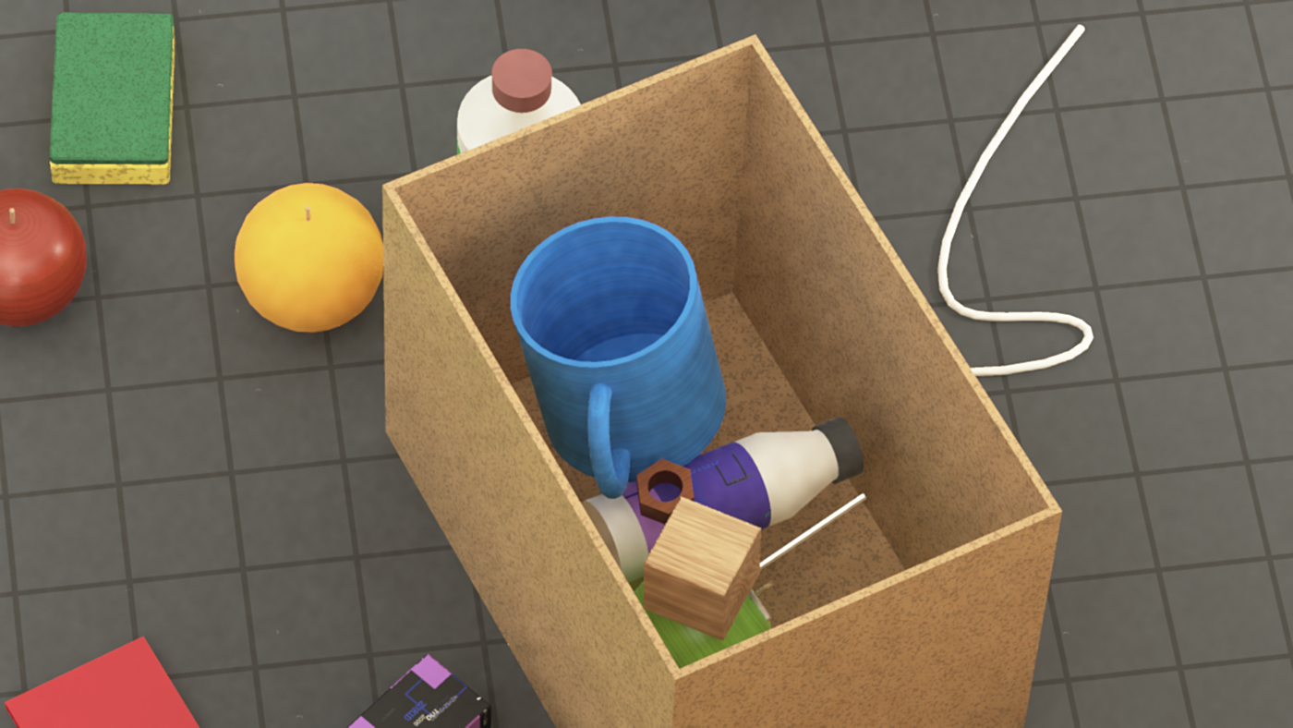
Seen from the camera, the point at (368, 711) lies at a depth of 2.78 m.
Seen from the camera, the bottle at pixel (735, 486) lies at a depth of 2.77 m.
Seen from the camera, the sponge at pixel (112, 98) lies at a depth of 2.99 m.
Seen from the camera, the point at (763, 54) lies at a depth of 2.77 m.
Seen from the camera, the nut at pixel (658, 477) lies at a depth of 2.76 m.
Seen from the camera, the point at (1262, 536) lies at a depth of 2.89 m.
